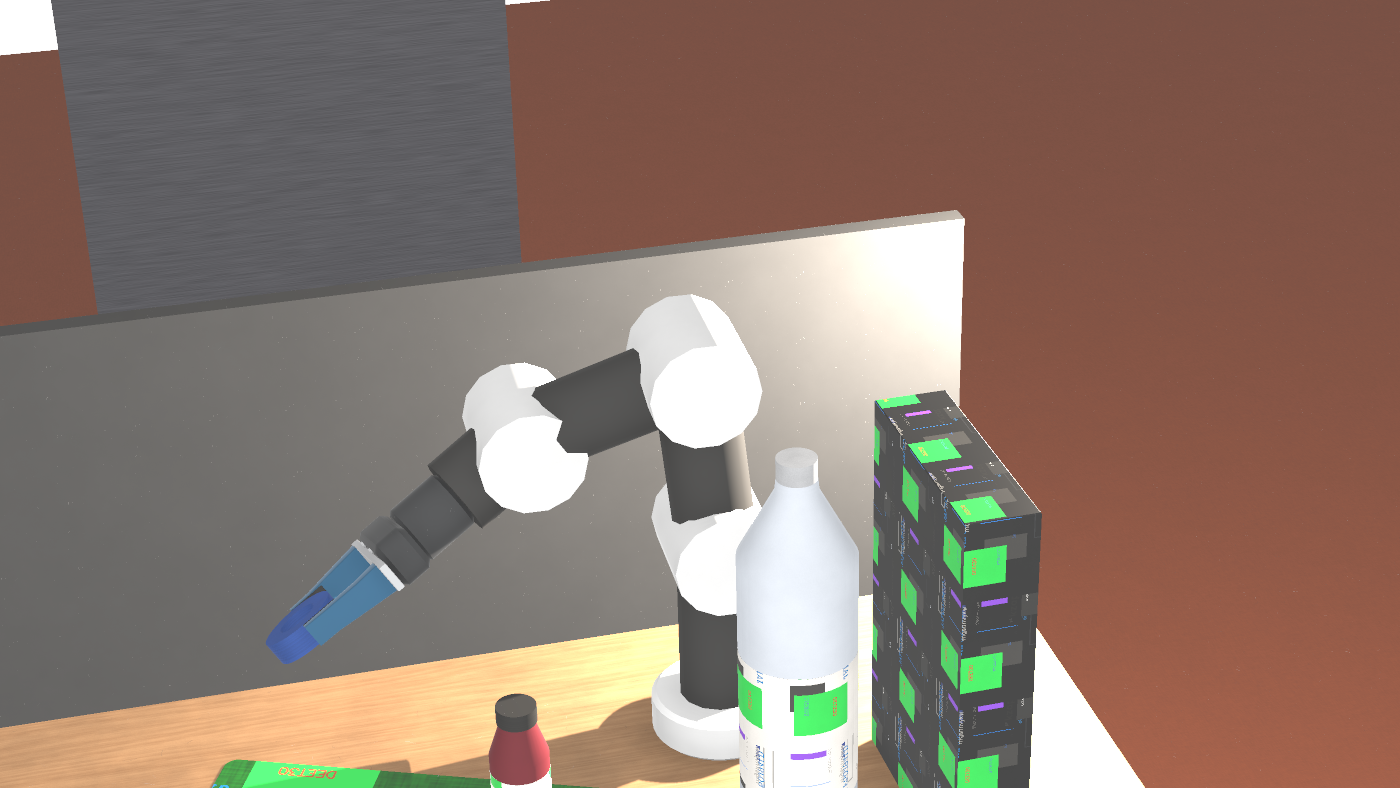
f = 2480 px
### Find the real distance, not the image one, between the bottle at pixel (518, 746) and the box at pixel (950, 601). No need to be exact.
approx. 0.3 metres

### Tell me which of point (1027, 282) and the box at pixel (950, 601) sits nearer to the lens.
the box at pixel (950, 601)

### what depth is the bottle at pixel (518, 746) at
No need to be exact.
approx. 1.8 metres

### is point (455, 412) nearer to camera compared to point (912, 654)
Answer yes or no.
no

